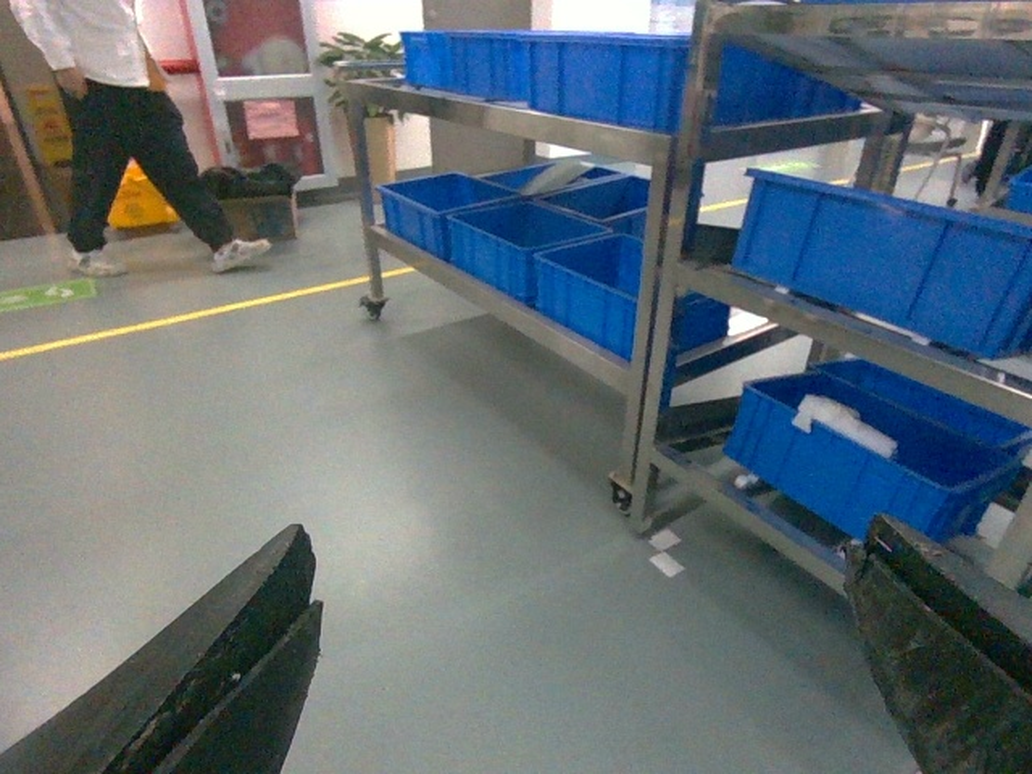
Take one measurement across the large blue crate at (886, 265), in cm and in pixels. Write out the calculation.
Physical size ≈ 16.5 cm
Edges: (876, 316), (901, 201)
Apparent size = √((901 − 876)² + (316 − 201)²) = 118 px
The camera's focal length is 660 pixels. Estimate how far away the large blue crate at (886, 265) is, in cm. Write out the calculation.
Depth = focal length × physical size / apparent size = 660 × 16.5 / 118 = 92.3 cm
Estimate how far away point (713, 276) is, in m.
1.13
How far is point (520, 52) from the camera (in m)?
1.63
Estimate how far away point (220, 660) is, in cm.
7.4
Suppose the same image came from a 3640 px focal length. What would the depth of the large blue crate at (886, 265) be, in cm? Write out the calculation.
Depth = focal length × physical size / apparent size = 3640 × 16.5 / 118 = 509.0 cm
